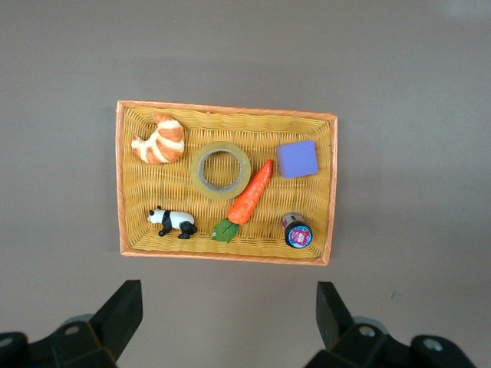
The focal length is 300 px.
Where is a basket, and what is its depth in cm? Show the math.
Location: (147, 187)
Opposite edges: (116, 177), (335, 188)
Apparent size = sqrt((335 - 116)**2 + (188 - 177)**2) = 219 px
Actual size ~ 39.8 cm
Depth = focal length * actual size / apparent size = 300 * 39.8 / 219 = 54.5 cm
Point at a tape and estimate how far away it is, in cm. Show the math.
Location: (213, 192)
Opposite edges: (191, 170), (250, 170)
Apparent size = 250 - 191 = 59 px
Actual size ~ 10.8 cm
Depth = focal length * actual size / apparent size = 300 * 10.8 / 59 = 54.9 cm
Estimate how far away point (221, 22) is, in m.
0.567
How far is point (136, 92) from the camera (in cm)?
57.9
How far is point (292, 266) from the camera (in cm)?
63.6
